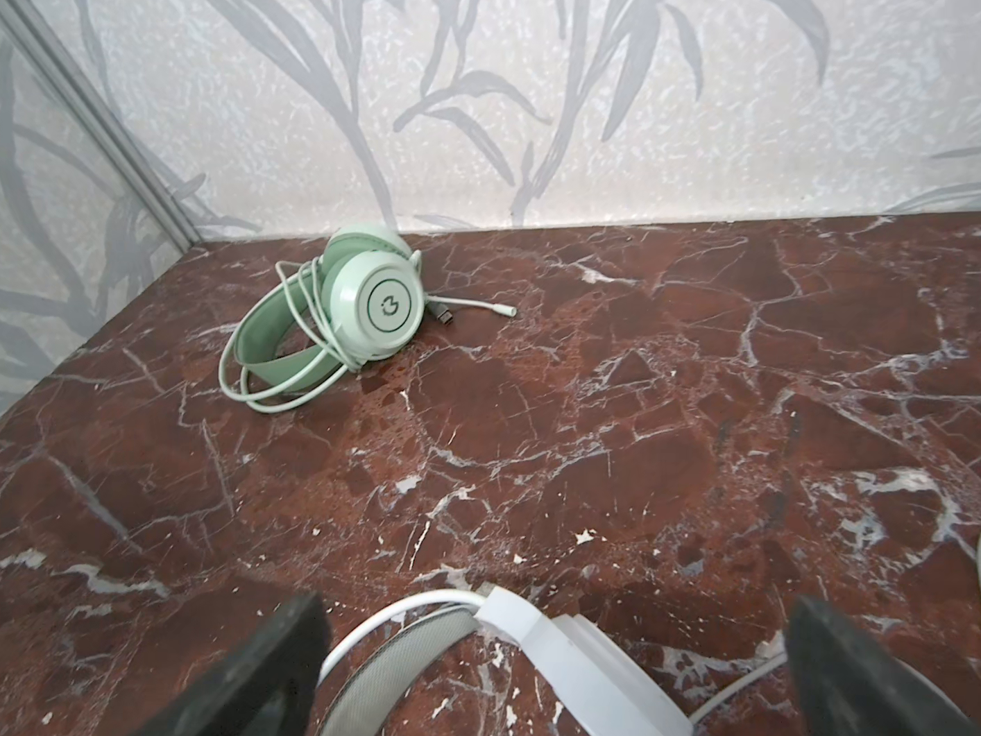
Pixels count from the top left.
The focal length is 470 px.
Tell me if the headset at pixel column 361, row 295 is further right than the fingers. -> No.
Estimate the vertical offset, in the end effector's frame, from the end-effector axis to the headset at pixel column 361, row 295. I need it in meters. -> Down 0.071 m.
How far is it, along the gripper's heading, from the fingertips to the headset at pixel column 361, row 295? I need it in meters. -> About 0.362 m.
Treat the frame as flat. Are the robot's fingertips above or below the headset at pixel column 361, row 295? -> Below.
